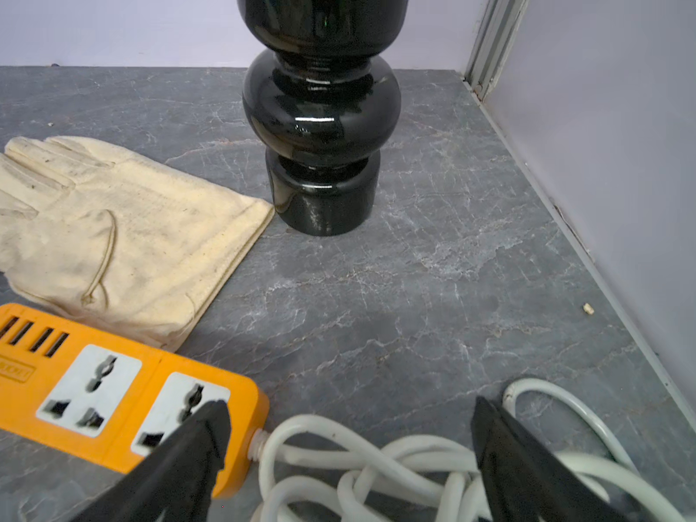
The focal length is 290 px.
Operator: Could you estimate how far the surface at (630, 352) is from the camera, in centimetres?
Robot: Roughly 20.7 cm.
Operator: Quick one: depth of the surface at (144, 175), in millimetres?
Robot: Roughly 257 mm.
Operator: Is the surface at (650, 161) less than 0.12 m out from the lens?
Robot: Nope.
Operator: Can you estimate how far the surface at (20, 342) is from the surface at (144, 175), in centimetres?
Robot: Roughly 15.3 cm.
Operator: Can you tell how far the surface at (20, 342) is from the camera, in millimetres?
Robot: Roughly 152 mm.
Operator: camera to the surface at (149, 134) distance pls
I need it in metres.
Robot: Roughly 0.306 m.
